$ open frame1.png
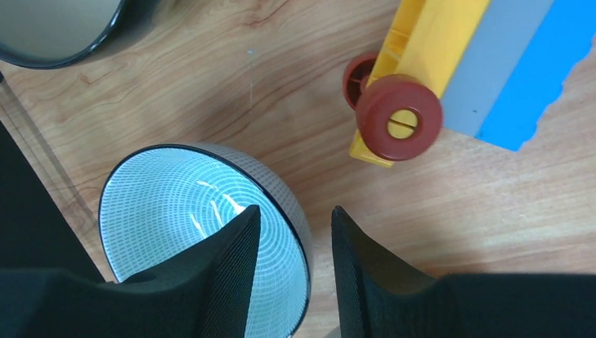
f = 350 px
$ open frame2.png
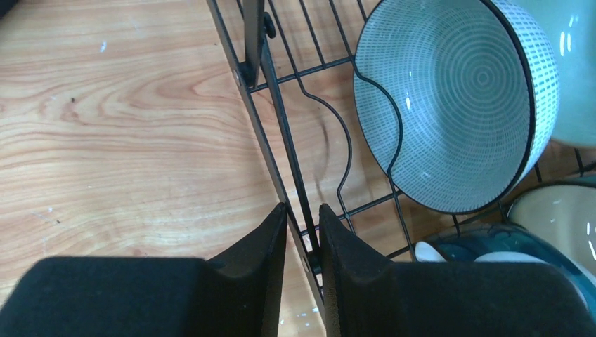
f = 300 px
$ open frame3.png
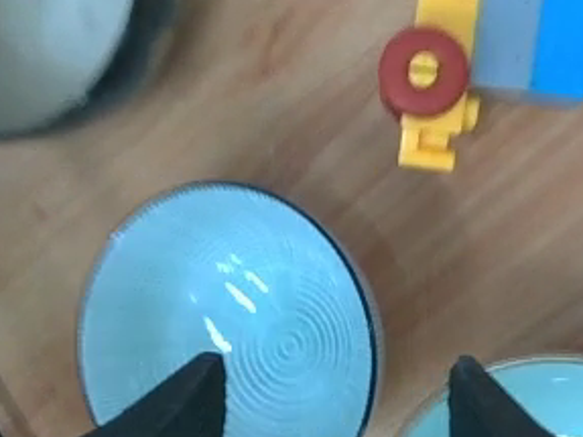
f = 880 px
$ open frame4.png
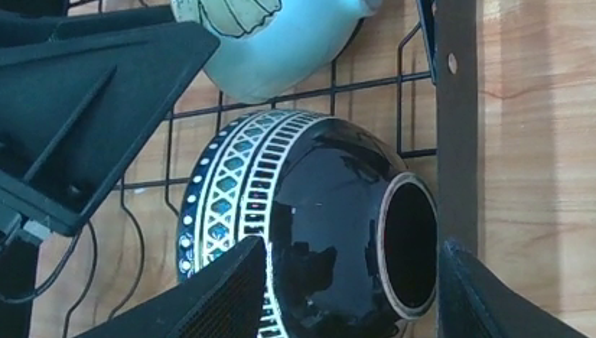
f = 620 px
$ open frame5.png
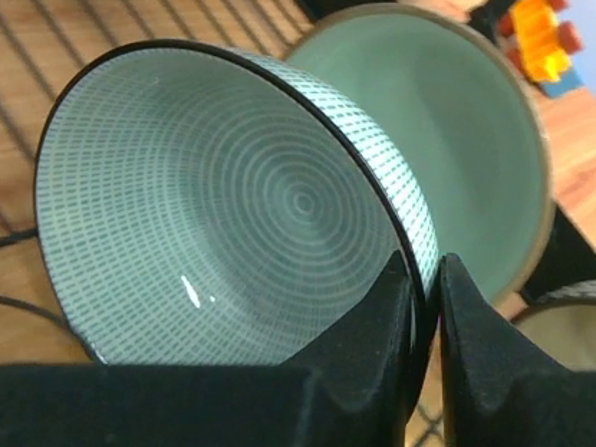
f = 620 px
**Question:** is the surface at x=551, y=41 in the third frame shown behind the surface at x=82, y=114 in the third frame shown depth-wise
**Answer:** No.

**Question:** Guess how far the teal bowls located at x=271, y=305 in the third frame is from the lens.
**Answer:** Around 311 mm.

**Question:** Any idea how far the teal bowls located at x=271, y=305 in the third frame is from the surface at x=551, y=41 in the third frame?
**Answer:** Around 130 mm.

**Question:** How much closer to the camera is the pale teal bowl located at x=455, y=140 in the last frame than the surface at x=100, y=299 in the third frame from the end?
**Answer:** 96 mm.

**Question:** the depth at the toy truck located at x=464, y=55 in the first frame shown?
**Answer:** Around 115 mm.

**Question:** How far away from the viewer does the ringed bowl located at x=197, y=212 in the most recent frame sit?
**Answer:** Around 188 mm.

